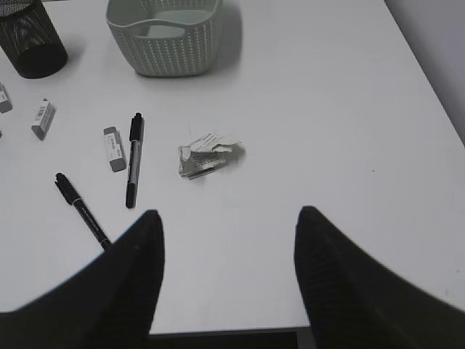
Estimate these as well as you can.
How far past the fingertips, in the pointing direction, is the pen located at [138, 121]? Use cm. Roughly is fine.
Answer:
34 centimeters
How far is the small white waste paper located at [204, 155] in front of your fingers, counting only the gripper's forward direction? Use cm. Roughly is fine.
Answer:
28 centimeters
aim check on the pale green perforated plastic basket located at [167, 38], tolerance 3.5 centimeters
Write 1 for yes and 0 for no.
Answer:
0
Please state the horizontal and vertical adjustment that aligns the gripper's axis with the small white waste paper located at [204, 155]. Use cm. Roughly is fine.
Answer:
left 2 centimeters, down 9 centimeters
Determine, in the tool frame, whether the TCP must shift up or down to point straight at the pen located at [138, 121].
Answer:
down
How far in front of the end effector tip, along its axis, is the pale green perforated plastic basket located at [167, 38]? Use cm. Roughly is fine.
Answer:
37 centimeters
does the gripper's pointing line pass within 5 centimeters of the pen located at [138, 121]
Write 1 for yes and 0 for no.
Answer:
0
